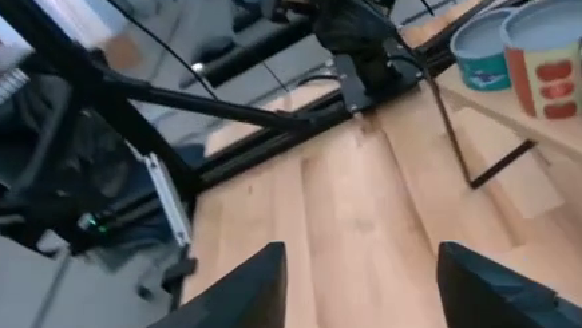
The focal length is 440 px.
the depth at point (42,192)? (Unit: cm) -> 76.3 centimeters
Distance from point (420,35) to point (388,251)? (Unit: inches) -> 17.3 inches
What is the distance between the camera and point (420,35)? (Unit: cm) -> 74.4 centimeters
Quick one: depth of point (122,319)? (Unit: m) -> 1.956 meters
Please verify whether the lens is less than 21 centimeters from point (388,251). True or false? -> False
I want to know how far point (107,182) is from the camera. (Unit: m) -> 1.888 meters
